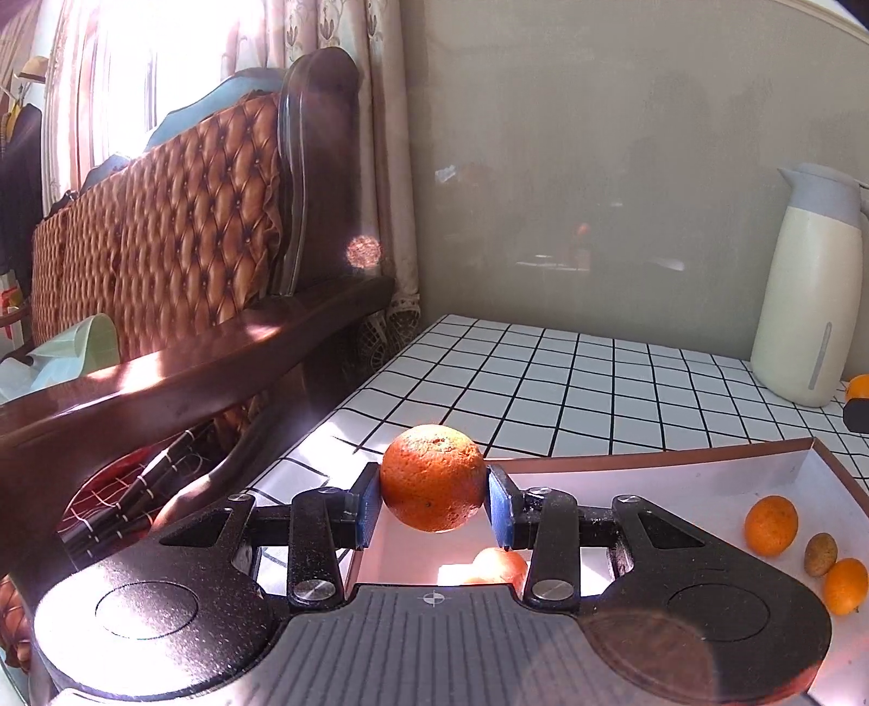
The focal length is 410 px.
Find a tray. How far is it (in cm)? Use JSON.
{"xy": [678, 456], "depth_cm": 21.5}
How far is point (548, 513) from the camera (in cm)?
8.9
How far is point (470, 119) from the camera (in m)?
0.477
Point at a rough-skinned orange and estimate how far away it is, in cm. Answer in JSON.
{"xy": [433, 478], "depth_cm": 12.9}
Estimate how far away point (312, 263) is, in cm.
46.3
